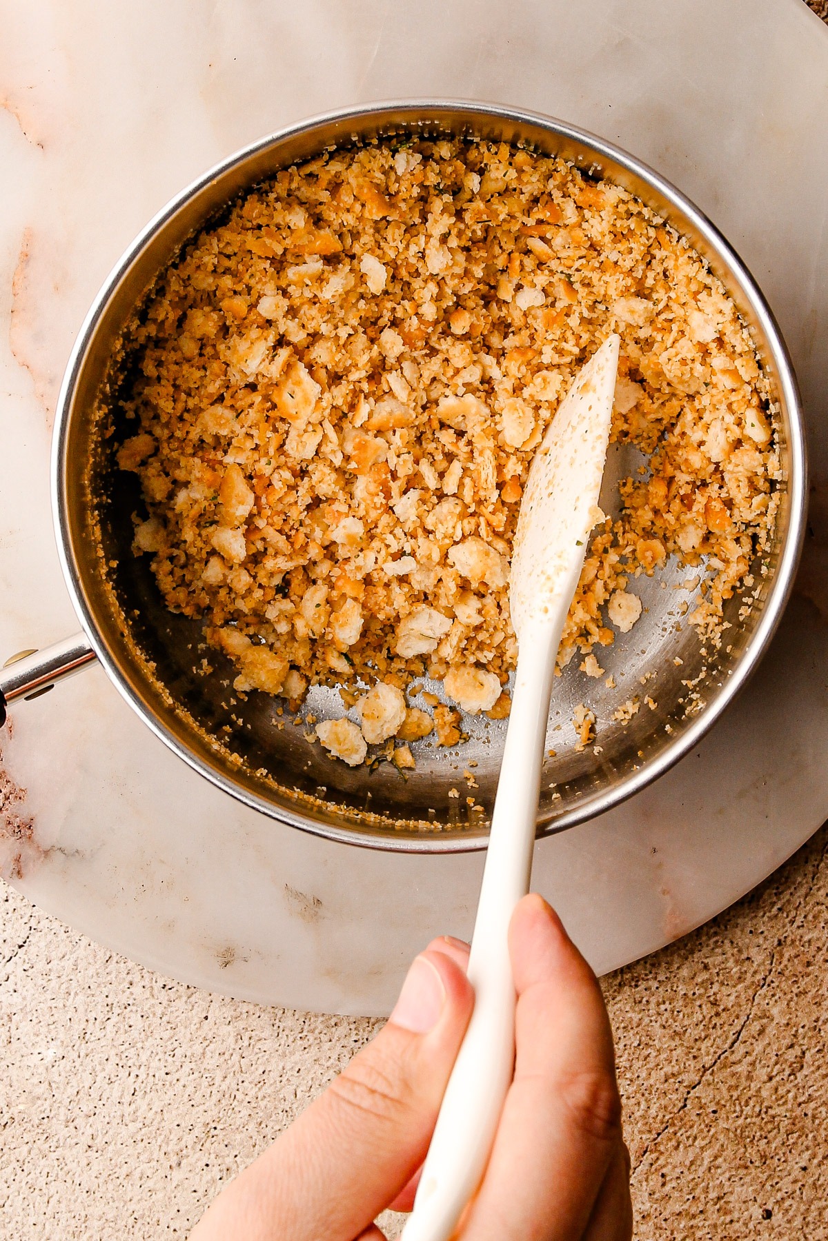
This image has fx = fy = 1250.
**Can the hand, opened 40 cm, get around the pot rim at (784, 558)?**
Yep

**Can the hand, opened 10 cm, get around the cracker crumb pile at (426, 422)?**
Nope

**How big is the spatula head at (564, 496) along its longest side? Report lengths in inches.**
3.3 in or so.

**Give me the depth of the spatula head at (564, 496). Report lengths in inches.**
13.2 in or so.

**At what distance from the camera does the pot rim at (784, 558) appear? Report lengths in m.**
Estimated at 0.329 m.

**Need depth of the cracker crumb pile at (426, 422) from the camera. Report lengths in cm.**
Approximately 37.2 cm.

